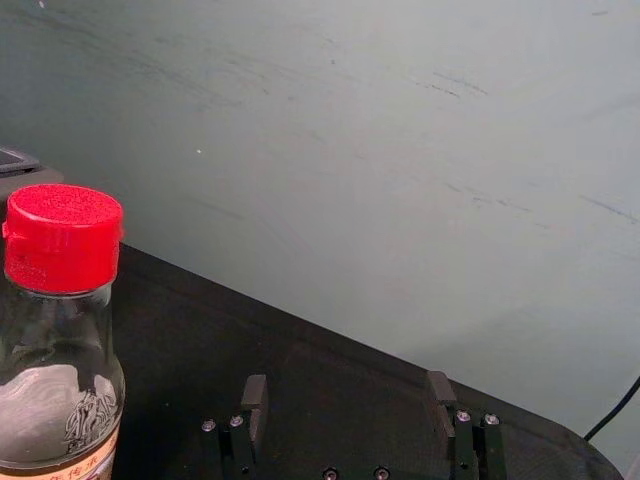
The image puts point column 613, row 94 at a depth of 21.2 in.
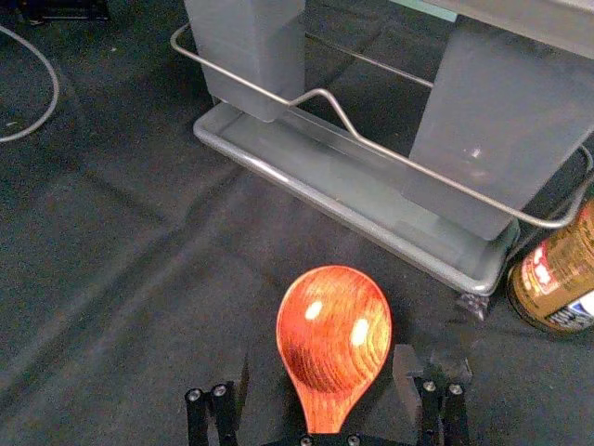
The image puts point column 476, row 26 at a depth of 5.0 in.
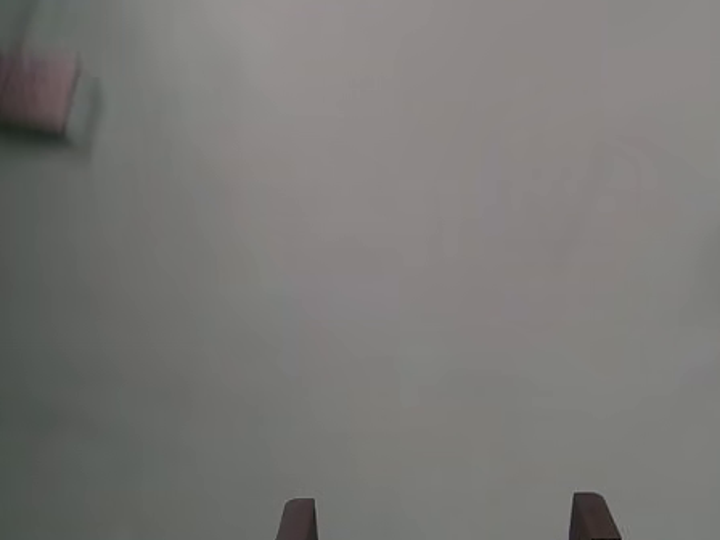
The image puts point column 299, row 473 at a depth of 27.3 in.
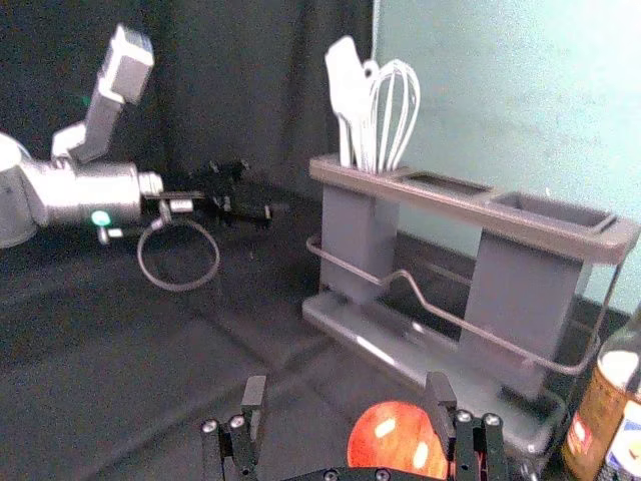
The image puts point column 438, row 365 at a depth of 13.2 in.
